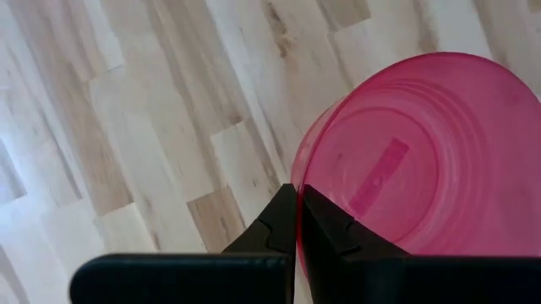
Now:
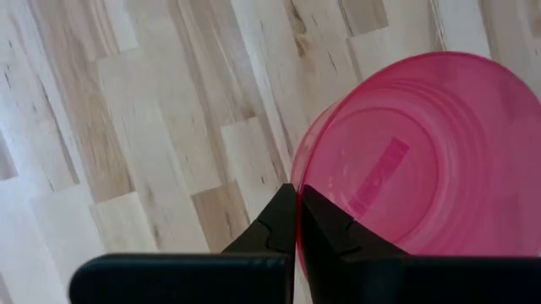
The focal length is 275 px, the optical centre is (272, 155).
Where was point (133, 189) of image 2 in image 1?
[132, 200]
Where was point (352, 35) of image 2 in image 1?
[334, 29]
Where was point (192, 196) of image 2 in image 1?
[187, 203]
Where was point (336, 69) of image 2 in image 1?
[319, 67]
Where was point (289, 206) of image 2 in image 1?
on the gripper
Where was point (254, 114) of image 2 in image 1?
[241, 119]
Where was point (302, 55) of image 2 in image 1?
[284, 55]
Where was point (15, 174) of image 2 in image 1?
[24, 192]
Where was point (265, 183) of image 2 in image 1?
[257, 187]
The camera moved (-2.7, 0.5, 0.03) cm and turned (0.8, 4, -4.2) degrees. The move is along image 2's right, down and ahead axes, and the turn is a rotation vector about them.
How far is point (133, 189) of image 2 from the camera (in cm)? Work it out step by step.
In image 1: (132, 200)
Lens distortion: small
With the camera's turn undone = (132, 200) rotated by (-0.8, -4, 4.2) degrees = (103, 194)
Parallax in x = 103 - 133 = -30 px
Pixels from centre = 103 - 272 = -169 px
Depth = (focal length * move right - pixels from centre * move ahead) / parallax = (275 * (-2.7) - (-169) * 0.03) / (-30) = (-742.5 - (-5.07)) / (-30) = -737.43 / (-30) = 24.6 cm
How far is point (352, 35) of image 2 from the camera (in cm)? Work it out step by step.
In image 1: (334, 29)
Lens distortion: small
With the camera's turn undone = (334, 29) rotated by (-0.8, -4, 4.2) degrees = (322, 39)
Parallax in x = 322 - 352 = -30 px
Pixels from centre = 322 - 272 = 50 px
Depth = (focal length * move right - pixels from centre * move ahead) / parallax = (275 * (-2.7) - 50 * 0.03) / (-30) = (-742.5 - 1.5) / (-30) = -744 / (-30) = 24.8 cm
